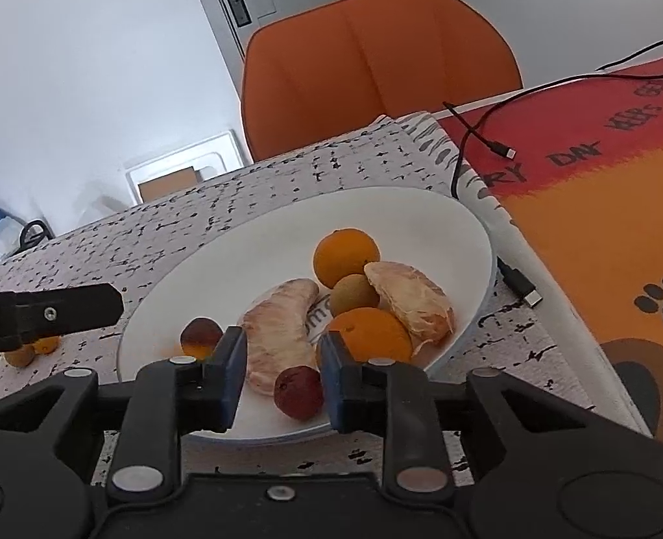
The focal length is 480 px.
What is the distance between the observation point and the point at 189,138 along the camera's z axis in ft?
5.675

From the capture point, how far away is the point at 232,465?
20.7cm

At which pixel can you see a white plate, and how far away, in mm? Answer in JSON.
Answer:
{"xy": [430, 211], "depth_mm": 279}

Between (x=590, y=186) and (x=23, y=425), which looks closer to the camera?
(x=23, y=425)

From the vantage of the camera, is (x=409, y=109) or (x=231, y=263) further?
(x=409, y=109)

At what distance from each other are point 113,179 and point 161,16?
0.684 meters

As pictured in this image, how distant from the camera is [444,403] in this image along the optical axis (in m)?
0.090

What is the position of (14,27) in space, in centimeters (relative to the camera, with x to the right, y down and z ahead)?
(-122.4, -92.8, 141.4)

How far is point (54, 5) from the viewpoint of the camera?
4.597 feet

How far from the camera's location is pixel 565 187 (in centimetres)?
32.8

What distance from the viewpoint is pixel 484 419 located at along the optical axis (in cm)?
7.8

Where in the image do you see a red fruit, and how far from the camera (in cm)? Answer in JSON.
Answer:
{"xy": [298, 391], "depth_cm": 20.3}

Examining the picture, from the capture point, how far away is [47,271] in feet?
1.618

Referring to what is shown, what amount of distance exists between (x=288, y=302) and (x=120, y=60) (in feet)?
5.509

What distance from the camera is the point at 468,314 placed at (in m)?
0.193

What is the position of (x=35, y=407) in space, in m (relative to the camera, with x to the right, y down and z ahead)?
(-0.053, 0.027, 0.074)

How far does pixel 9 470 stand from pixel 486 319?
222 mm

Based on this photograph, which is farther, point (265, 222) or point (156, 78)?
point (156, 78)

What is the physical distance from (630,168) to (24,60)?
1987mm
